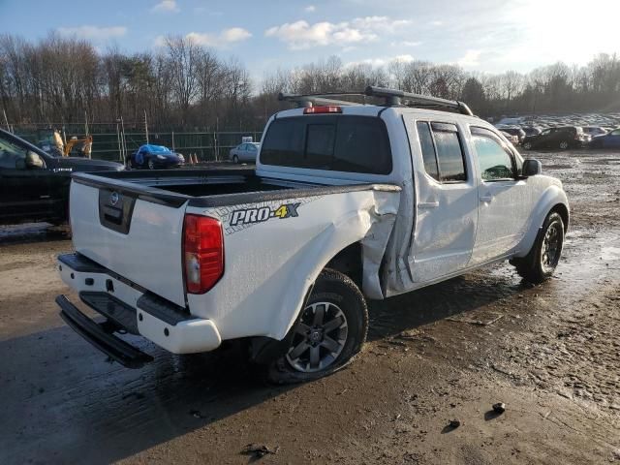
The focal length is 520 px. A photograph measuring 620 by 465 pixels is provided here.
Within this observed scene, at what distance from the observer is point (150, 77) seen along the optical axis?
6912cm

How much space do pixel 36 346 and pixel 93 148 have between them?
103 ft

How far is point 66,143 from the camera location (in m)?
29.1

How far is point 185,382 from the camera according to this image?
3.90m

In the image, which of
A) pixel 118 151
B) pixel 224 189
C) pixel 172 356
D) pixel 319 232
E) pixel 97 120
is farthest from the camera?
pixel 97 120

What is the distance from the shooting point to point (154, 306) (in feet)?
10.3

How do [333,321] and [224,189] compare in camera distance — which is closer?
[333,321]

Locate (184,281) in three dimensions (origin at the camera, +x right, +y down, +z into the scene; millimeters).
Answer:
(-727, 283, 3000)

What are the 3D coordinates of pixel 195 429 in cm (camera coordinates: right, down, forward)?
(-72, 124, 327)

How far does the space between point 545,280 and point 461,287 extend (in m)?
1.11

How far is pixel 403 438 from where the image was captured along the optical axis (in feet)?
10.4

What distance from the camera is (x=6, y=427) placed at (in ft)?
10.8

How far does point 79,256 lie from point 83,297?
0.49m

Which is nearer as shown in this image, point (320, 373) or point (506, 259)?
point (320, 373)

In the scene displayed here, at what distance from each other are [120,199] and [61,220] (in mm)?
6585

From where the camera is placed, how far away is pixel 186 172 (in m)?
5.11

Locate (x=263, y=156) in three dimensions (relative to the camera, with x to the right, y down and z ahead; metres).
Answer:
(-0.50, -0.81, 5.51)

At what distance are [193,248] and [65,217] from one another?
7.34m

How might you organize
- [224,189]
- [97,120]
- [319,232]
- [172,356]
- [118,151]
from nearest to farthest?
[319,232] < [172,356] < [224,189] < [118,151] < [97,120]

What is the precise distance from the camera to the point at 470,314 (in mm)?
5301

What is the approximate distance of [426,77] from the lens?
67500mm

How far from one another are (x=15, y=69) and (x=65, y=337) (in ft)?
221

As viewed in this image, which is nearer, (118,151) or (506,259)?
(506,259)
